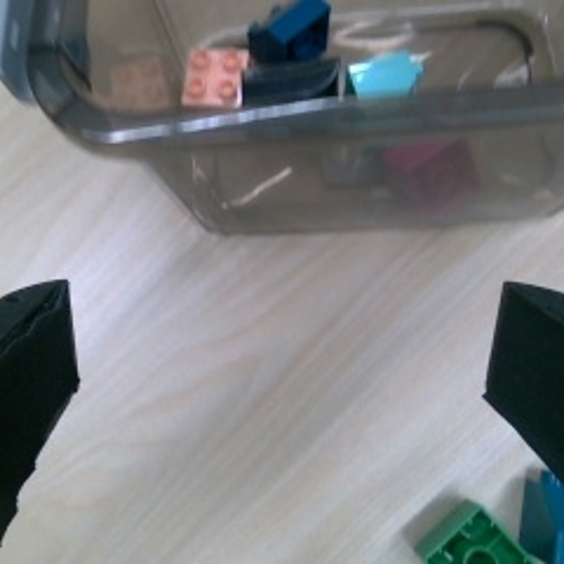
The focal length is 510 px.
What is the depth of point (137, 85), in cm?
21.6
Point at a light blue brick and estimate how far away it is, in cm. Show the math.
Position in the image: (384, 76)
Edge pixels: (348, 77), (421, 70)
Size in the image = sqrt((421 - 348)**2 + (77 - 70)**2) = 73 px
Physical size ~ 3.3 cm
Depth = focal length * physical size / size in the image = 510 * 3.3 / 73 = 23.1 cm
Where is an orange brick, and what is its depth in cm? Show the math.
Position in the image: (215, 78)
Edge pixels: (186, 77), (243, 77)
Size in the image = 243 - 186 = 57 px
Physical size ~ 2.9 cm
Depth = focal length * physical size / size in the image = 510 * 2.9 / 57 = 25.9 cm
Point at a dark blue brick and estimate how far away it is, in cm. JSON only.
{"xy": [292, 27], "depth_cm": 25.0}
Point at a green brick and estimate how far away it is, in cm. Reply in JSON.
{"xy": [473, 539], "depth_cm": 19.7}
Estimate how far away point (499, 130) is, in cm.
12.9
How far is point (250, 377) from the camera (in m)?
0.245
